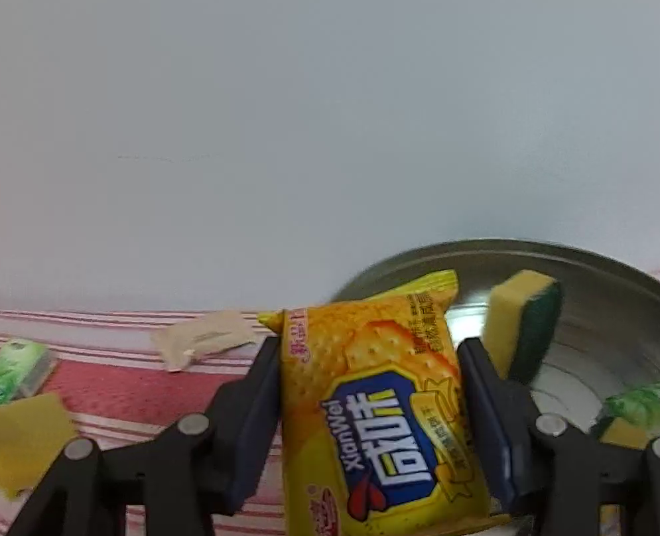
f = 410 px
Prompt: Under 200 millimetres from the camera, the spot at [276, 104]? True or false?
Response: false

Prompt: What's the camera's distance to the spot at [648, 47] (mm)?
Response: 243

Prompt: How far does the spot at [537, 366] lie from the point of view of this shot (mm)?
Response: 271

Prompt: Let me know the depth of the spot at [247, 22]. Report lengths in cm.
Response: 25.1

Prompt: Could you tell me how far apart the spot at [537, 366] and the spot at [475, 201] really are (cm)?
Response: 14.6

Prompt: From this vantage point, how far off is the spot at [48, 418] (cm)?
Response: 20.1

